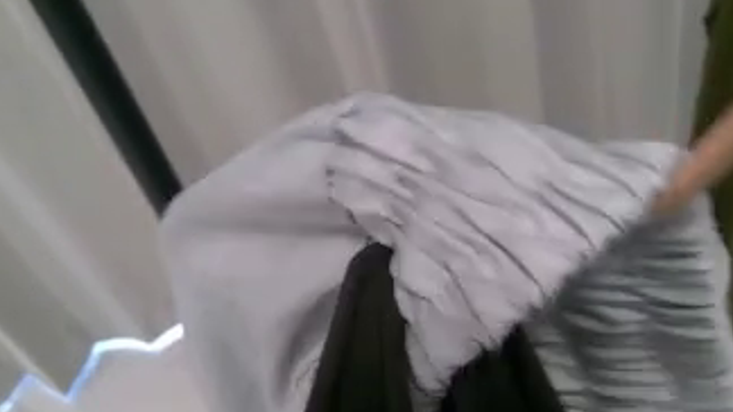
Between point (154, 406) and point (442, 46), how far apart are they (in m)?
0.86

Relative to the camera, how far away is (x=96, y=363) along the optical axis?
4.926 ft

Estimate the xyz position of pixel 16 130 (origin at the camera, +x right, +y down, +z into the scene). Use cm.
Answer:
(-52.9, -11.3, 110.9)

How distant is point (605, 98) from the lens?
127.8cm

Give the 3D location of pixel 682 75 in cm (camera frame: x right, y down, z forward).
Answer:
(49.9, -20.3, 119.5)

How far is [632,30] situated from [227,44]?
62.4 centimetres

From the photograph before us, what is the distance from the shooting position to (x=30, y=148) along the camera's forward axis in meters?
1.14

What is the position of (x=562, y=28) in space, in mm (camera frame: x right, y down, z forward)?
(301, -271, 1169)

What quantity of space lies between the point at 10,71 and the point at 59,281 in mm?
460

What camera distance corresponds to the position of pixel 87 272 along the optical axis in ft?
4.40

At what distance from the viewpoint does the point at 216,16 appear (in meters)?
1.07

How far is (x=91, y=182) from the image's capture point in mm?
1198

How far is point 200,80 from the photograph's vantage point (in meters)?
1.13

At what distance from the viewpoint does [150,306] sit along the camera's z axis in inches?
56.52

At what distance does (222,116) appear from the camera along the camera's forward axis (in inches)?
46.50
